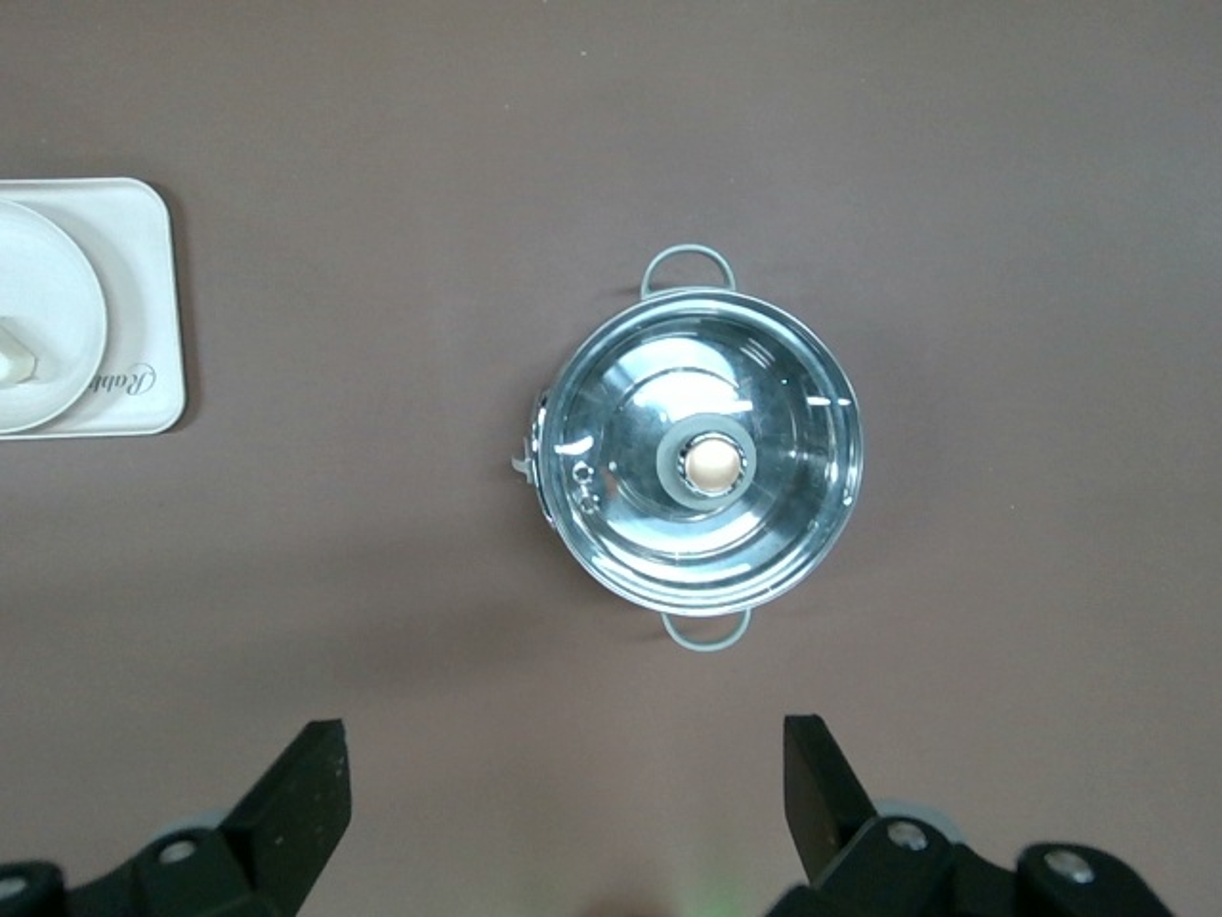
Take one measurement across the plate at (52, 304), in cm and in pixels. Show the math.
Real size ≈ 17.1 cm
Opposite edges: (53, 222), (53, 419)
Apparent size = 419 − 222 = 197 px
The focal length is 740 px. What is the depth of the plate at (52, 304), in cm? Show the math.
Depth = focal length × real size / apparent size = 740 × 17.1 / 197 = 64.2 cm
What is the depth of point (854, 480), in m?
0.558
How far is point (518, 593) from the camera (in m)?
0.689
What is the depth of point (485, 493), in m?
0.678
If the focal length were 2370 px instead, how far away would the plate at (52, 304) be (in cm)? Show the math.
Depth = focal length × real size / apparent size = 2370 × 17.1 / 197 = 205.7 cm
